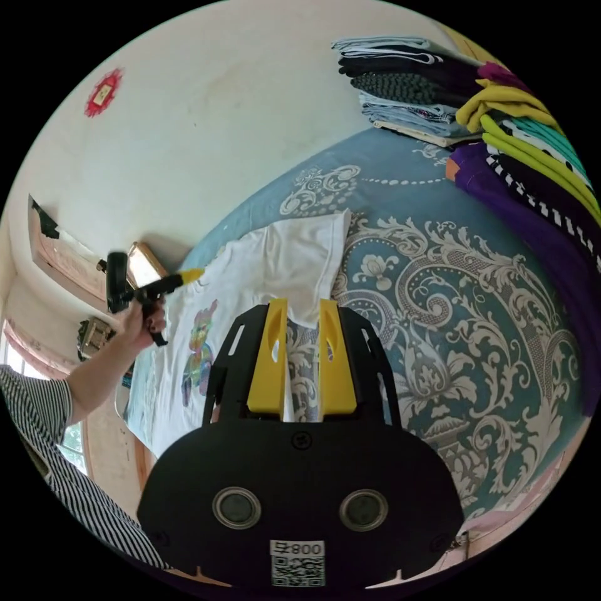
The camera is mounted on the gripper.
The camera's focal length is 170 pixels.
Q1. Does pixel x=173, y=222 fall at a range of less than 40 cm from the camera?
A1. No.

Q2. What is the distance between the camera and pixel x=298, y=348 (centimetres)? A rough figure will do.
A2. 22 cm.

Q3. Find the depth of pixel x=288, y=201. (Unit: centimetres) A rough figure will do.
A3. 43 cm.

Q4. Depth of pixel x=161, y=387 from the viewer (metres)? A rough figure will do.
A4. 0.41 m.

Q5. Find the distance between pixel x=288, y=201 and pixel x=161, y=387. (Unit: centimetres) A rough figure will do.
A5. 68 cm.

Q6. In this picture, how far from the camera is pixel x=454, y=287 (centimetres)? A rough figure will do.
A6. 14 cm.

